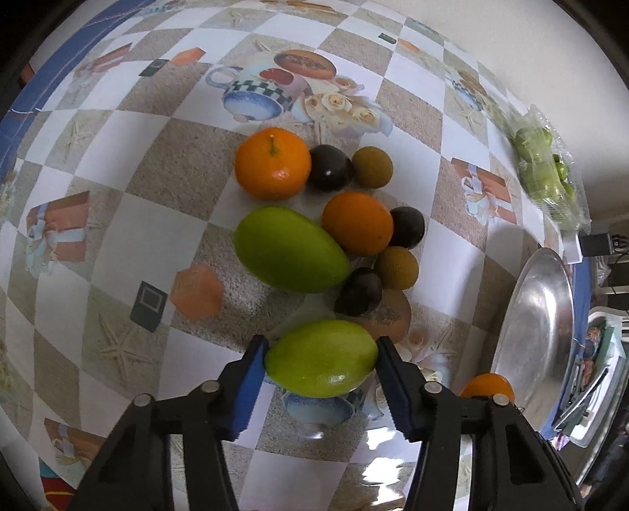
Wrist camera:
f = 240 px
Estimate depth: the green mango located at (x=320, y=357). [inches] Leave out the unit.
3.9
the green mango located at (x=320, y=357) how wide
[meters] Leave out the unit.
0.051
